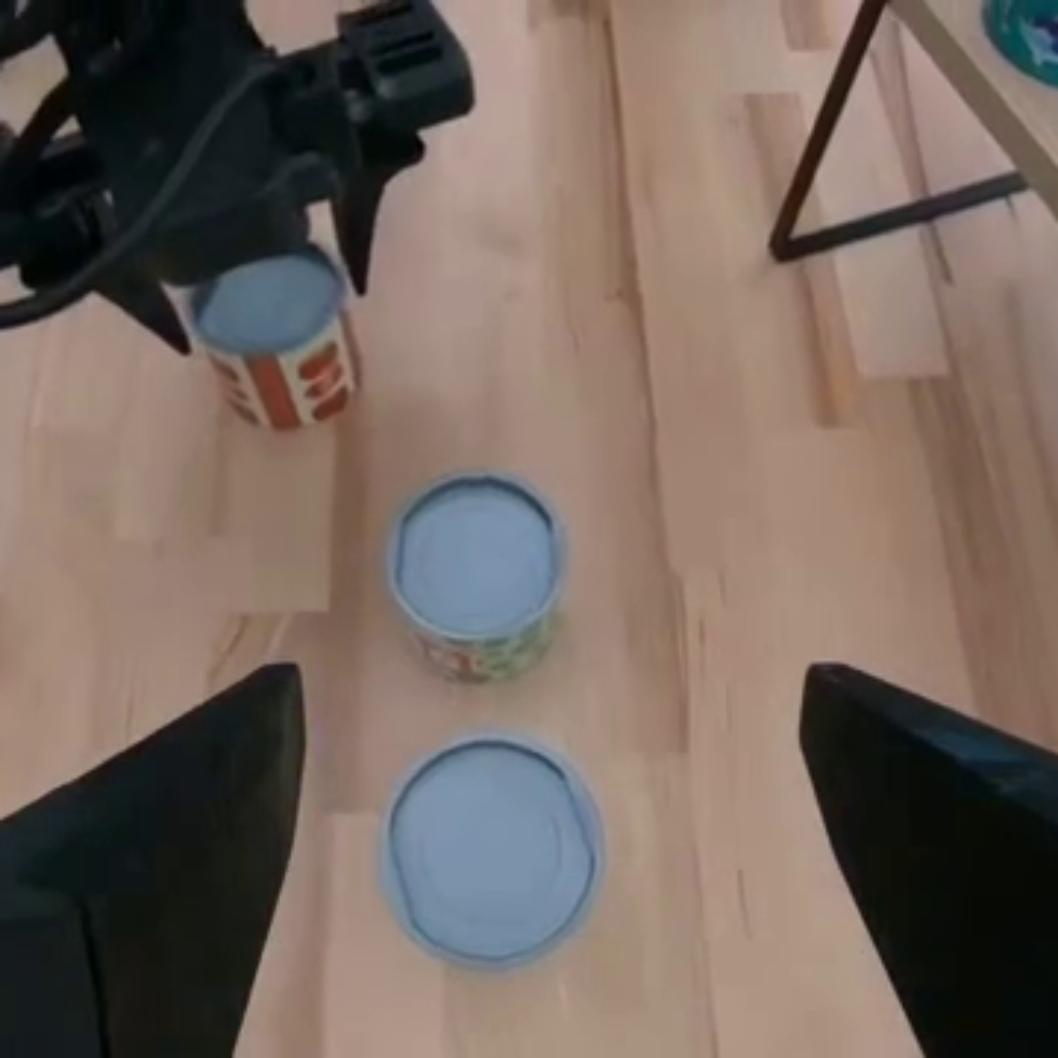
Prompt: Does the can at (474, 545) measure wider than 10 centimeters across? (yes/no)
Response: No

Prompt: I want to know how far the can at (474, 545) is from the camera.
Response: Around 33.9 centimeters

